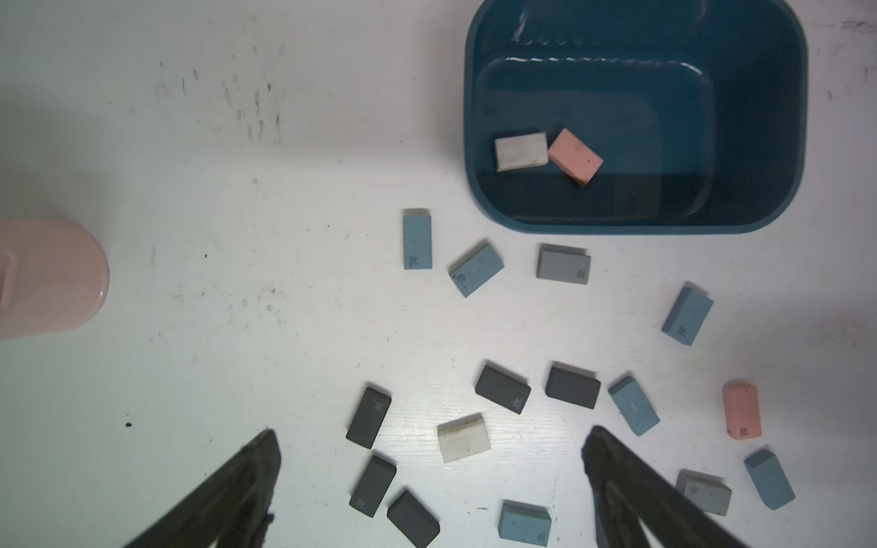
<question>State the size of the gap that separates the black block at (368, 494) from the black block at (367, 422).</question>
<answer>0.9cm.</answer>
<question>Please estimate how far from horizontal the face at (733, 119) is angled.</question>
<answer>83 deg.</answer>
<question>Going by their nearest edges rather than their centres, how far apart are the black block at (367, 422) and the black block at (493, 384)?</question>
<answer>7.6cm.</answer>
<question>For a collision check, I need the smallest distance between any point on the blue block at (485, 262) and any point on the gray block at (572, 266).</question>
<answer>3.2cm.</answer>
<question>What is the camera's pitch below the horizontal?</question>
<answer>86 deg.</answer>
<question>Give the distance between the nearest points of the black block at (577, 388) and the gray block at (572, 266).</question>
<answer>7.3cm.</answer>
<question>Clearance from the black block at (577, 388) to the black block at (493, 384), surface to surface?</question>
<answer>1.6cm.</answer>
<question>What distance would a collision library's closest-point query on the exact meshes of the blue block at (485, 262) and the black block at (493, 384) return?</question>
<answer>6.2cm.</answer>
